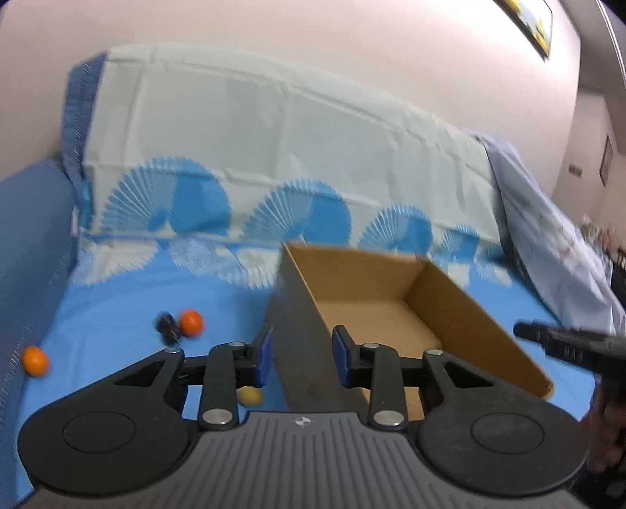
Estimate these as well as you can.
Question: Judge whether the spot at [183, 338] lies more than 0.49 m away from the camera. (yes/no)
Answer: no

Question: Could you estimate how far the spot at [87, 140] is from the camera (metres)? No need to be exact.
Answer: 0.41 m

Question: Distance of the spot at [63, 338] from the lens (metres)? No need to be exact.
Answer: 0.29 m

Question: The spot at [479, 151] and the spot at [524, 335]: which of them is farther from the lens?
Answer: the spot at [479, 151]

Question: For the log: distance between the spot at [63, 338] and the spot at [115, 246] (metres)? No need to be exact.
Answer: 0.25 m

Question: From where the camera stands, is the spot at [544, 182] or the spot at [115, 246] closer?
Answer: the spot at [115, 246]

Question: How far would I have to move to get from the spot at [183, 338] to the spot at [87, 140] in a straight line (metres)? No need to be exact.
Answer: 0.43 m

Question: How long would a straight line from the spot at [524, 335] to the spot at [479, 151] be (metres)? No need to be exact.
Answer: 0.85 m

